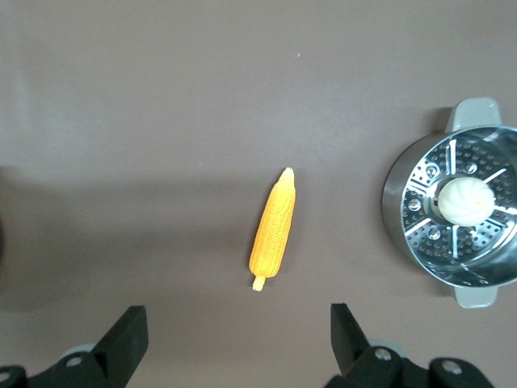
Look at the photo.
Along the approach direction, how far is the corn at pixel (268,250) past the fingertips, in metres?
0.332 m
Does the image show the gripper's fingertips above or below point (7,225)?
below
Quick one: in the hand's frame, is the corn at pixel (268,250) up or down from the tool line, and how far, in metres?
down: 0.067 m
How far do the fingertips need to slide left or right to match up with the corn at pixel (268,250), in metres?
right: 0.027 m
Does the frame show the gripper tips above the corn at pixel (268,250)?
no
